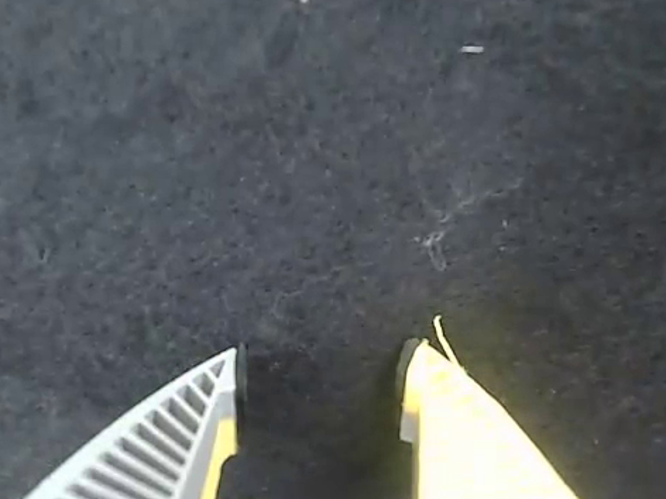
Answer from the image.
* **the spot at pixel (435,10) z distance from camera:** 12 centimetres
* **measured depth of the spot at pixel (494,323):** 13 centimetres
* **camera depth of the spot at pixel (321,147):** 12 centimetres
* **the spot at pixel (631,377) distance from lens:** 14 centimetres
* **spatial distance the spot at pixel (83,405) to the spot at pixel (435,10):** 11 centimetres
* **the spot at pixel (261,136) camera range:** 12 centimetres
